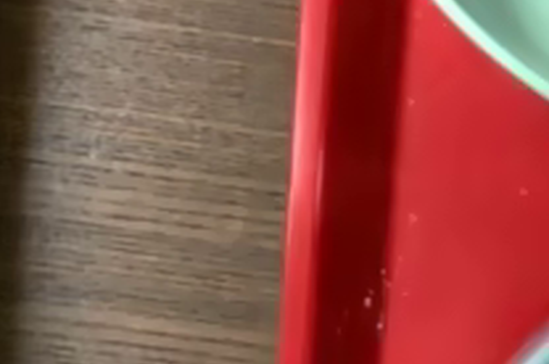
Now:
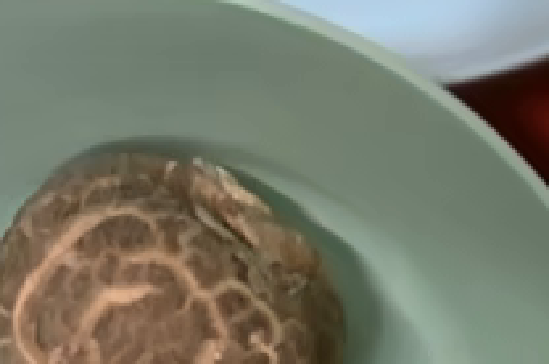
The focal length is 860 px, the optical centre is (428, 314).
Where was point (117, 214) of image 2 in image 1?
out of view
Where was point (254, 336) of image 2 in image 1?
out of view
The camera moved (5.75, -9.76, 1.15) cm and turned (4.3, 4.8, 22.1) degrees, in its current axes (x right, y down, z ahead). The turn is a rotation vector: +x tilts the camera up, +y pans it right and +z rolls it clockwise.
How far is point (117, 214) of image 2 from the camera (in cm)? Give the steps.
Same point in image 1: out of view, so can't triangulate
Depth ≈ 10.3 cm
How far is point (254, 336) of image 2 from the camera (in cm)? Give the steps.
Same point in image 1: out of view, so can't triangulate
Depth ≈ 10.4 cm
